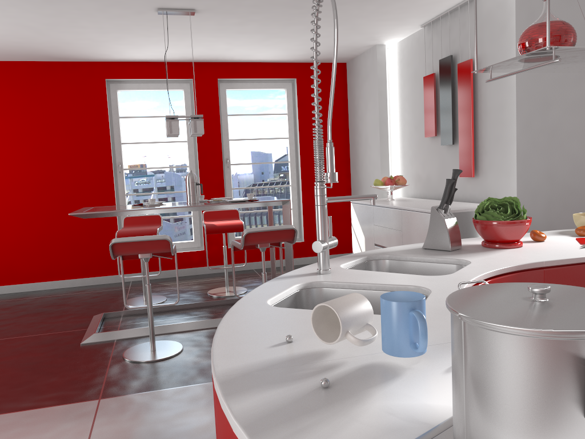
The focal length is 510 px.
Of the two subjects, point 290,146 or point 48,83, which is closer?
point 48,83

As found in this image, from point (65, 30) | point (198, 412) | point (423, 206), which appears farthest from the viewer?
point (65, 30)

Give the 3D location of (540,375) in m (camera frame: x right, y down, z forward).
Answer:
(0.22, 0.14, 0.46)

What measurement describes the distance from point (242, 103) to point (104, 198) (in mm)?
2051

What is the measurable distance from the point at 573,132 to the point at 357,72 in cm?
354

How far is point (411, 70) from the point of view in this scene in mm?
5395

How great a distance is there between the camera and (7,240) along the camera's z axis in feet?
18.9

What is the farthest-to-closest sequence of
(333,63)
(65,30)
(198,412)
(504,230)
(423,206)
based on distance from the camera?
(65,30) → (423,206) → (198,412) → (504,230) → (333,63)

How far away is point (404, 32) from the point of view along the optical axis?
524cm

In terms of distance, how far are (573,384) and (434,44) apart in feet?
16.3

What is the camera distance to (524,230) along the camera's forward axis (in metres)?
2.01

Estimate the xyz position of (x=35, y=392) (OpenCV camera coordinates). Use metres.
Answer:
(-1.53, 1.03, 3.01)

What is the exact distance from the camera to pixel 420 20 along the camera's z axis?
15.9ft

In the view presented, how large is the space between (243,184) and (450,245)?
470 centimetres

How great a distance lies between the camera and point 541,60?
6.66 feet

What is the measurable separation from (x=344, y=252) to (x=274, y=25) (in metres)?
3.19

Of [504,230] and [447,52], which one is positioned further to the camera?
[447,52]

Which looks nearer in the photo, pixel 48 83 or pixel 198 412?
pixel 198 412

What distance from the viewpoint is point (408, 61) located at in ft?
17.9

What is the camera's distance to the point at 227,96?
6.38m

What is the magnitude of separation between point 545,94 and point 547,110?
10 cm

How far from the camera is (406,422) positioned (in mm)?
703

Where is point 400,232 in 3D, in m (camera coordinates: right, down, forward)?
(0.94, 0.11, 4.42)
